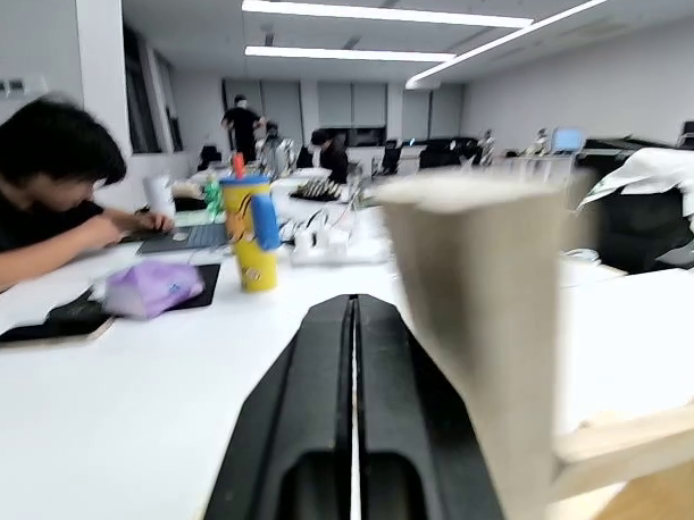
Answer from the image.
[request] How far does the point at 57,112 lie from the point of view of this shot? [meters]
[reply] 0.83
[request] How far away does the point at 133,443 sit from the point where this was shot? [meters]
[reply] 0.31
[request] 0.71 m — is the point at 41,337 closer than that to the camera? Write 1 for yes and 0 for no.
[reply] 1
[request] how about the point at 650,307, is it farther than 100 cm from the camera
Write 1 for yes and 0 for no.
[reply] 0
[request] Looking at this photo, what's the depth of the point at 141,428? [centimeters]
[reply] 32
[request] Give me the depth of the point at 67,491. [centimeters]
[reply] 26
